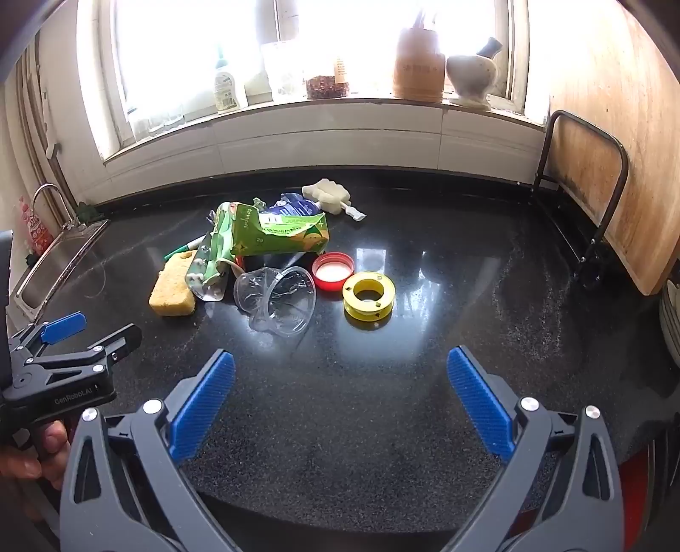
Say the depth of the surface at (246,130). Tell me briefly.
Around 43.0cm.
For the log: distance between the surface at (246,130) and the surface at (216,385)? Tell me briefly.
Roughly 49.6cm in a straight line.
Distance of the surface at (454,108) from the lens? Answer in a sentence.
Its depth is about 35.5cm.
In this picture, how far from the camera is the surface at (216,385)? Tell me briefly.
Around 9.2cm.
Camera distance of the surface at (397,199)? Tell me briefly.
Roughly 44.5cm.
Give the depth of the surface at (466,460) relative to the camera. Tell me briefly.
Around 16.5cm.
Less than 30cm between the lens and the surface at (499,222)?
no
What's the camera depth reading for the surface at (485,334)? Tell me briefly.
Roughly 25.1cm.
